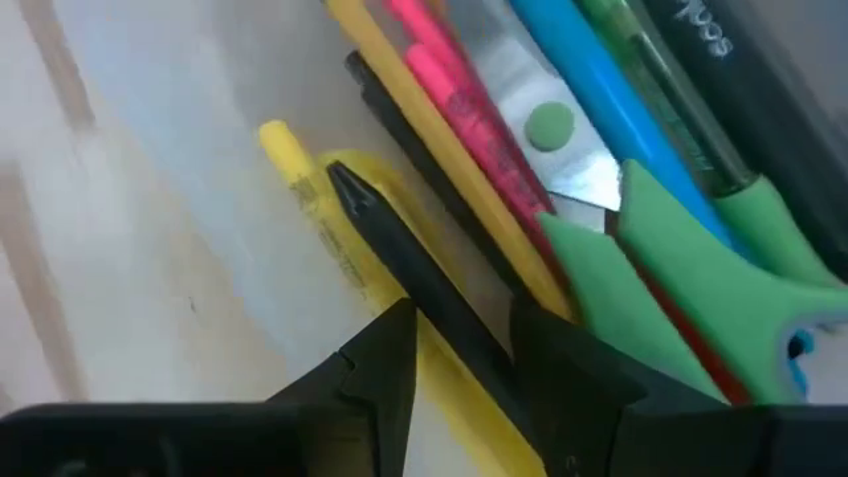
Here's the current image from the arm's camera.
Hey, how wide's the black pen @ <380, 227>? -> roughly 1.0 centimeters
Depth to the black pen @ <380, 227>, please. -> 10.7 centimeters, roughly.
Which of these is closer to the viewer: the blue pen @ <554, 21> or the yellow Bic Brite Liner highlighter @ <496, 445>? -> That would be the blue pen.
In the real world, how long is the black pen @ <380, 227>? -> Roughly 7.6 centimeters.
